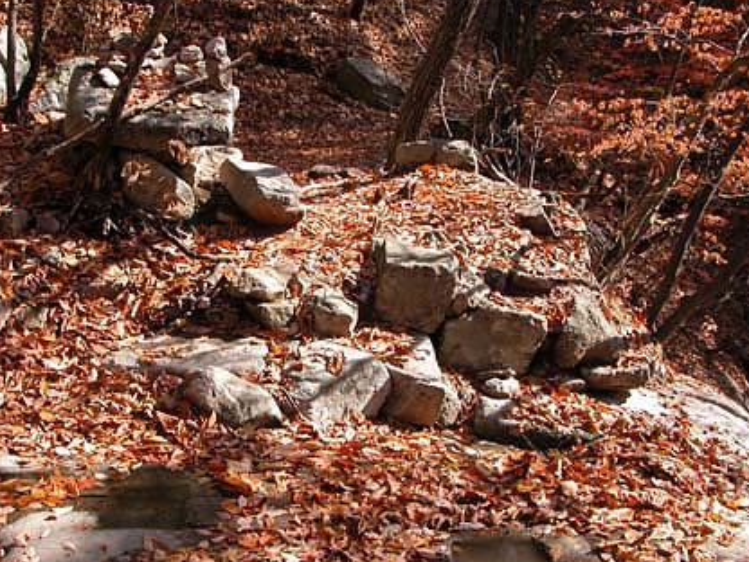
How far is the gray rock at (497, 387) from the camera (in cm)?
609.4
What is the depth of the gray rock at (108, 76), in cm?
716.4
